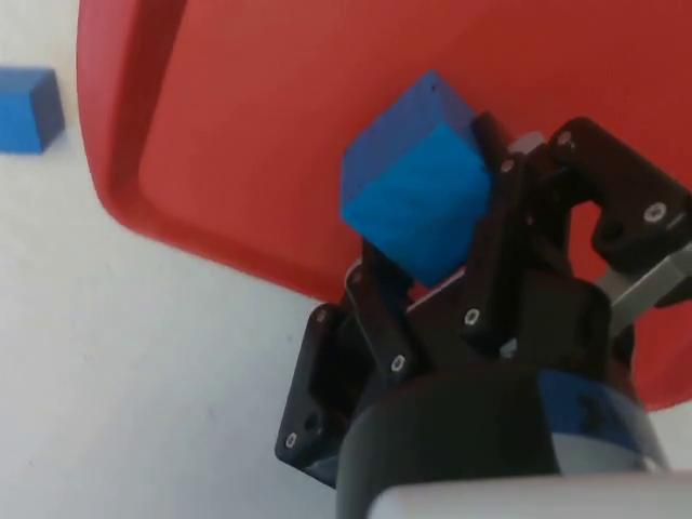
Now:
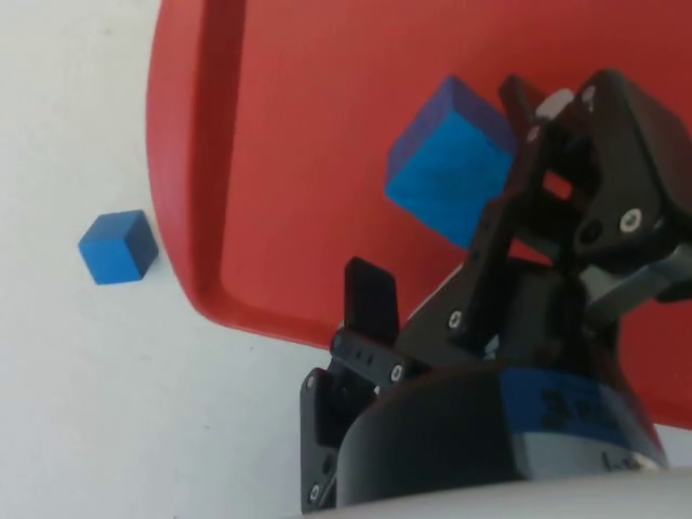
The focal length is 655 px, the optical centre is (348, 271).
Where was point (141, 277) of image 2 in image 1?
[41, 152]
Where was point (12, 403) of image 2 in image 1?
out of view
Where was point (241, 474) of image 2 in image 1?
[120, 416]
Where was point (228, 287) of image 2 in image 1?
[148, 187]
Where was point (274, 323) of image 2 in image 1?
[197, 239]
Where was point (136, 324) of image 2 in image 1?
[20, 219]
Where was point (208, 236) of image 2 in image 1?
[137, 115]
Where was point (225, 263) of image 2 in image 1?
[149, 156]
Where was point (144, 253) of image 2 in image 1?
[49, 124]
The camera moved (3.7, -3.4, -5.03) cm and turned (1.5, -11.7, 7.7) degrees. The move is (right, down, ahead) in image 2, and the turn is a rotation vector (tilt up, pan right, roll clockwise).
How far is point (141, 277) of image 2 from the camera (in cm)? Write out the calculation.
In image 1: (41, 152)
Lens distortion: small
Without the rotation = (41, 152) rotated by (-1.5, 11.7, -7.7) degrees = (181, 208)
Shift in y = 208 - 277 = -69 px
Pixels from centre = 208 - 271 = -63 px
Depth = (focal length * move down - pixels from centre * move ahead) / shift = (655 * (-3.4) - (-63) * (-5.03)) / (-69) = (-2227 - 316.89) / (-69) = -2543.89 / (-69) = 36.9 cm
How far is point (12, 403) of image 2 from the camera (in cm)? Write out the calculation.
In image 1: out of view, so can't triangulate
Estimated depth ≈ 48.2 cm
